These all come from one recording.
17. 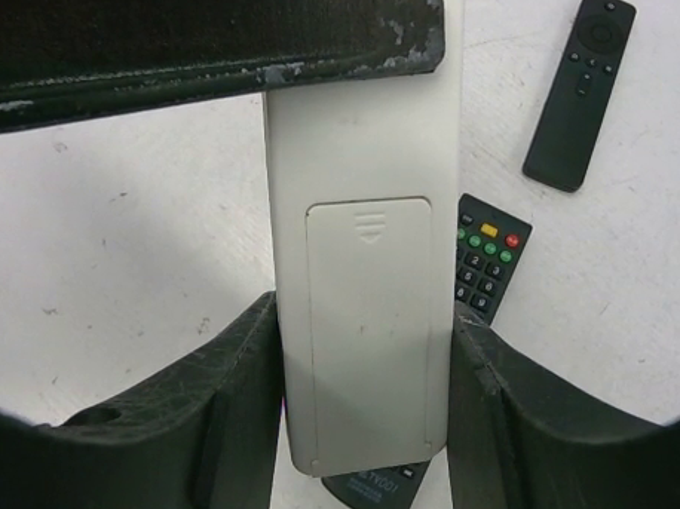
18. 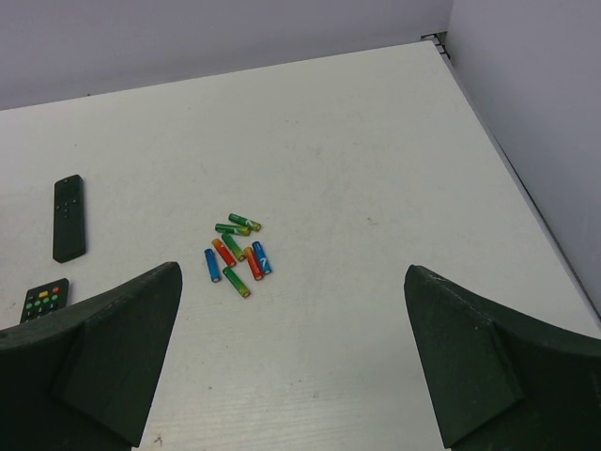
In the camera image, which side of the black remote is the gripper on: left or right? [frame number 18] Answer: right
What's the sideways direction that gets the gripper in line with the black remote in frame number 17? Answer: right
